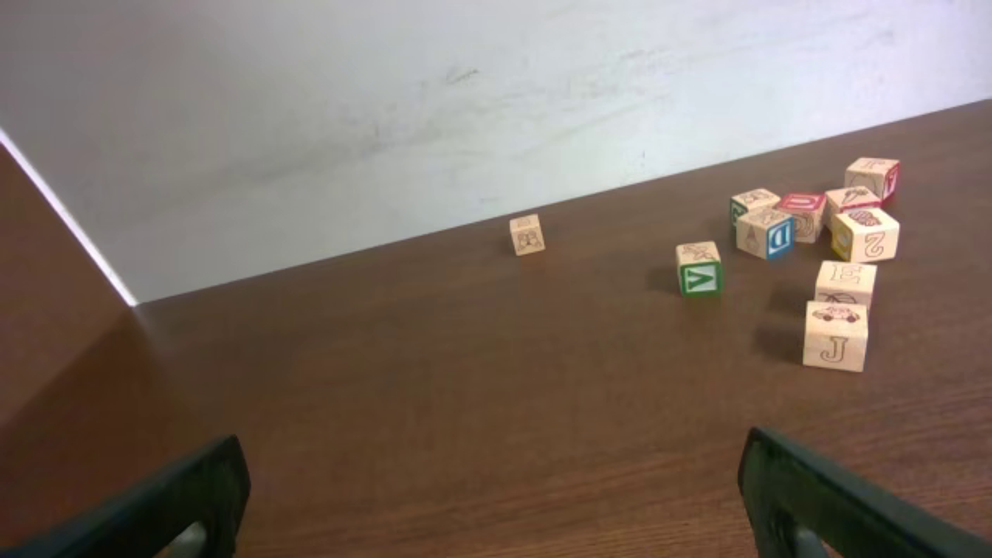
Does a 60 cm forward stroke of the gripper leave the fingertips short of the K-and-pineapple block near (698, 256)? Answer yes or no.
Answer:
no
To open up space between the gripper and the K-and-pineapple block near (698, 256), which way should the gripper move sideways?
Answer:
left
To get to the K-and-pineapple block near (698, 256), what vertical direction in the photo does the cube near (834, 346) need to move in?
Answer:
up
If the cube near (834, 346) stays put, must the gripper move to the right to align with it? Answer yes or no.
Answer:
yes
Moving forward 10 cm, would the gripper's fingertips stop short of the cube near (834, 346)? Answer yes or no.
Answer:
yes
